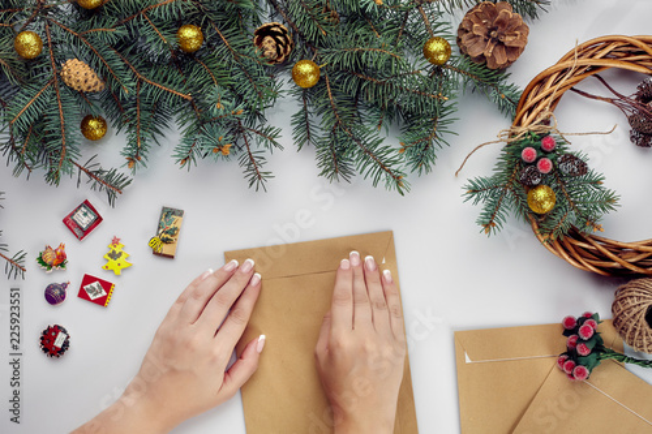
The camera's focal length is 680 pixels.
<question>What's the small christmas magnet at (167, 232)'s width?
a) 46 mm b) 21 mm c) 10 mm</question>
<answer>b) 21 mm</answer>
<question>What's the kraft paper envelope at (300, 331)'s width?
a) 85 mm b) 156 mm c) 46 mm d) 288 mm</question>
<answer>b) 156 mm</answer>
<question>Looking at this photo, what's the depth of the small christmas magnet at (167, 232)?
a) 1098 mm b) 660 mm c) 397 mm</question>
<answer>b) 660 mm</answer>
<question>Between the small christmas magnet at (167, 232) and the envelope flap at (314, 254), who has larger size in reality?
a) the small christmas magnet b) the envelope flap</question>
<answer>b) the envelope flap</answer>
<question>Let me check the distance from the envelope flap at (314, 254) to the small christmas magnet at (167, 232).
a) 144 mm b) 436 mm c) 251 mm d) 83 mm</question>
<answer>a) 144 mm</answer>
